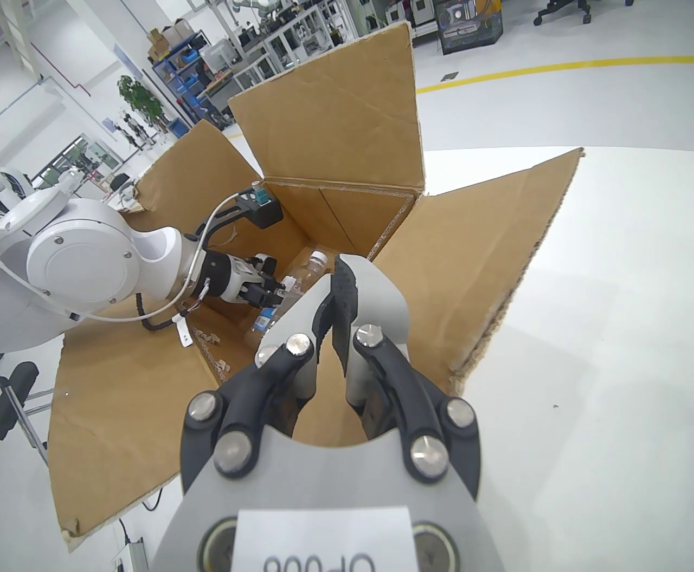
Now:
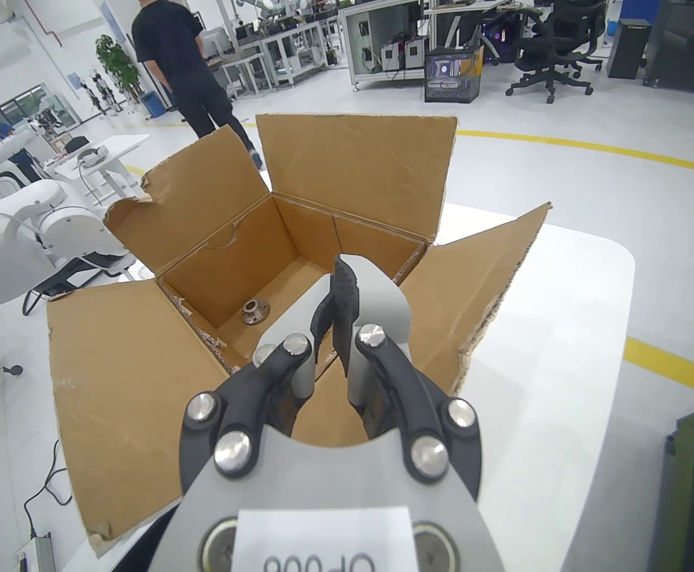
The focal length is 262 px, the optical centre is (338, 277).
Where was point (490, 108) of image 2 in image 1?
[519, 43]
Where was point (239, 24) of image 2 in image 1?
[242, 31]
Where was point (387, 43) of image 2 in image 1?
[390, 4]
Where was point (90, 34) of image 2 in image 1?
[112, 78]
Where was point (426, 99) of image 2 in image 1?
[444, 52]
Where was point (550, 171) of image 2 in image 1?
[603, 97]
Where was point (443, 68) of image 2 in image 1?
[457, 13]
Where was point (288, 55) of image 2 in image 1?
[293, 47]
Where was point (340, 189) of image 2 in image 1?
[330, 151]
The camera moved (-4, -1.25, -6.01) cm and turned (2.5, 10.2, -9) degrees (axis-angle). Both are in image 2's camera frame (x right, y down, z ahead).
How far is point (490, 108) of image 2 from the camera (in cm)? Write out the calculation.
In image 1: (519, 43)
Lens distortion: too large to triangulate
Depth ≈ 217.6 cm
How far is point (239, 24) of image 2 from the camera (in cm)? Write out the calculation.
In image 1: (242, 31)
Lens distortion: too large to triangulate
Depth ≈ 425.3 cm
